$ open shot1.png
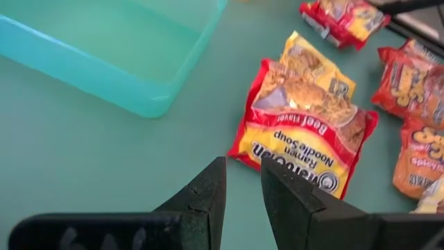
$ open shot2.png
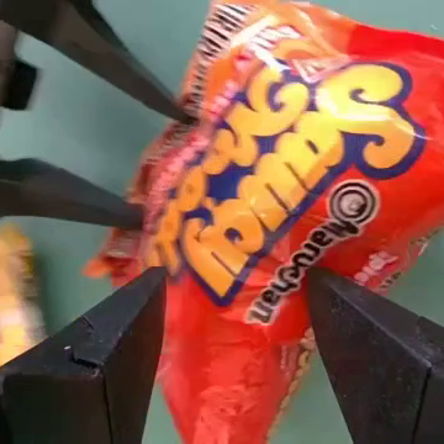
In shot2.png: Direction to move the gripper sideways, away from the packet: left.
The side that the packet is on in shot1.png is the right.
